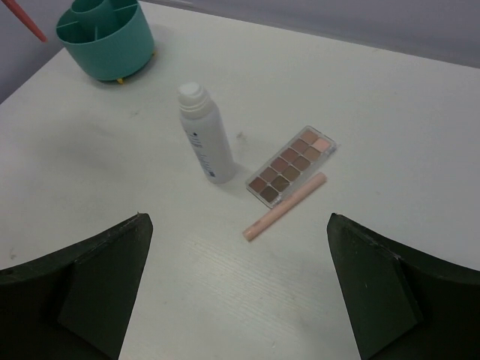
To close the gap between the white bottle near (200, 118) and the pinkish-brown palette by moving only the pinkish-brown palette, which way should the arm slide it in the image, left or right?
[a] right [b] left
[b]
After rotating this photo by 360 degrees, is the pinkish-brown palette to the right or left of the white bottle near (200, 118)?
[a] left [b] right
[b]
